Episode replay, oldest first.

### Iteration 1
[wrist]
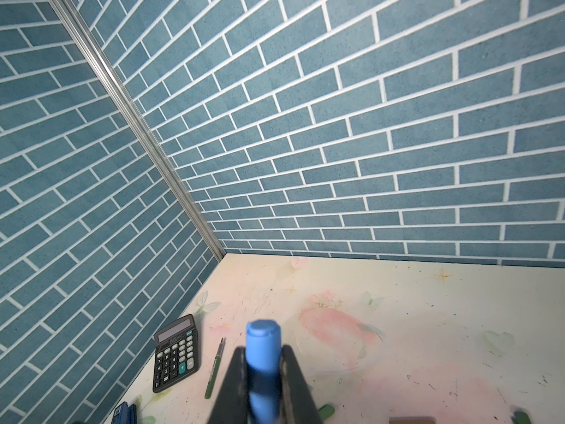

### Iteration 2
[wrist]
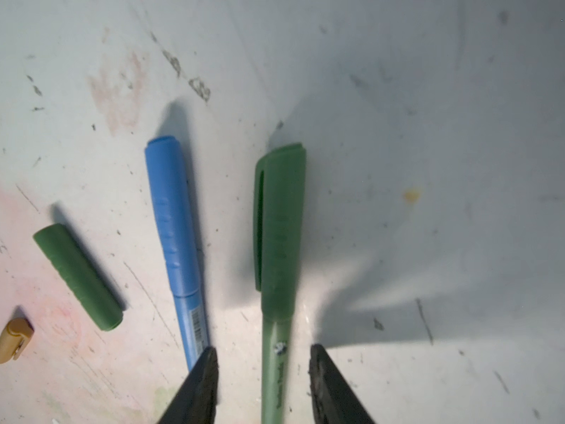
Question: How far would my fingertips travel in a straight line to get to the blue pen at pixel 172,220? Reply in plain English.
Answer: I'd put it at 0.060m.


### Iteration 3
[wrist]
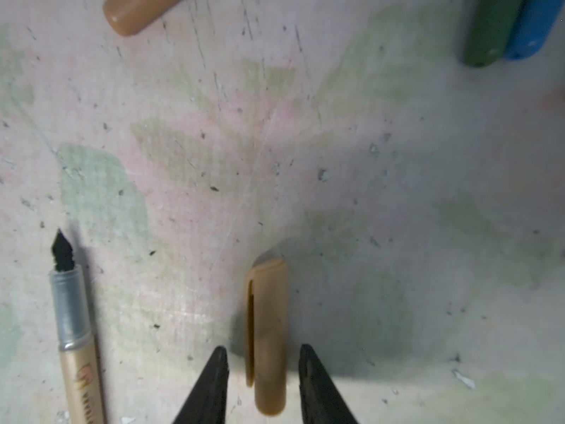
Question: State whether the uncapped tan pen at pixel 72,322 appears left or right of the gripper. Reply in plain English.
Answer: Left, I think.

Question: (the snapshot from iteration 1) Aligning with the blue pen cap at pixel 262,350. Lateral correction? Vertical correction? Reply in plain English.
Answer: 0.002m right and 0.016m up should do it.

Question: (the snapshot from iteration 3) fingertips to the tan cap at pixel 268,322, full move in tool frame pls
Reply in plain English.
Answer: Move 0.004m right, 0.015m up and 0.003m forward.

